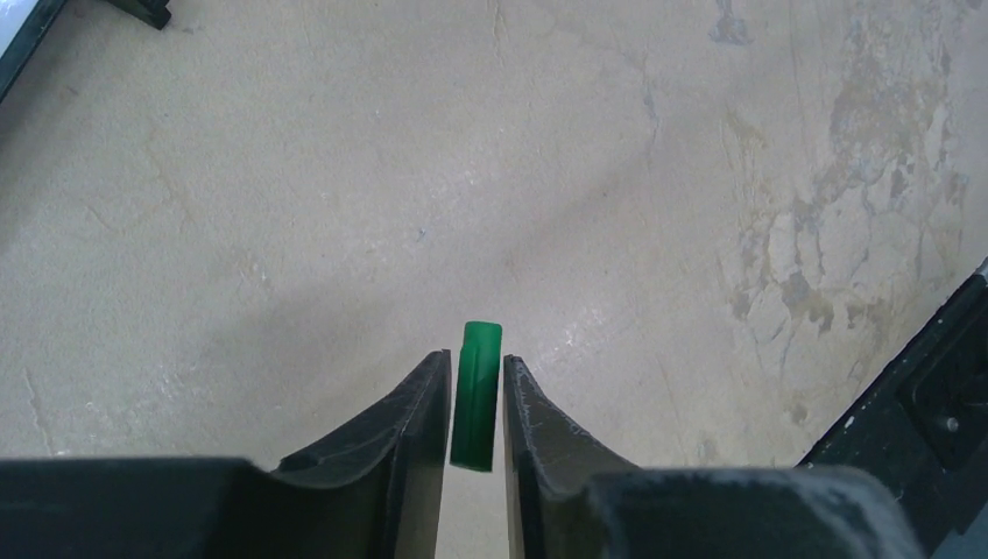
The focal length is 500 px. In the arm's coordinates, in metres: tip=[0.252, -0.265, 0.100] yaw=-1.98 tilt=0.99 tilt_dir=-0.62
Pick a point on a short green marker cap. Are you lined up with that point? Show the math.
Short green marker cap: at (477, 396)
Where the gripper would land, going straight down: (475, 365)
Offset right in the image ≈ -0.004 m
Offset up in the image ≈ -0.007 m
Image right, in the arm's axes = (cos(yaw), sin(yaw)) = (cos(-1.98), sin(-1.98)) = (-0.398, -0.917)
Image up, in the arm's axes = (-sin(yaw), cos(yaw)) = (0.917, -0.398)
Move = offset right * image right + offset up * image up = -0.004 * (-0.398, -0.917) + (-0.007) * (0.917, -0.398) = (-0.005, 0.006) m
Target = tip + move = (0.252, -0.265) + (-0.005, 0.006) = (0.247, -0.259) m
Distance to move = sqrt((-0.005)^2 + 0.006^2) = 0.008 m
Lined up (within 0.02 m)? 0.008 < 0.02, so yes
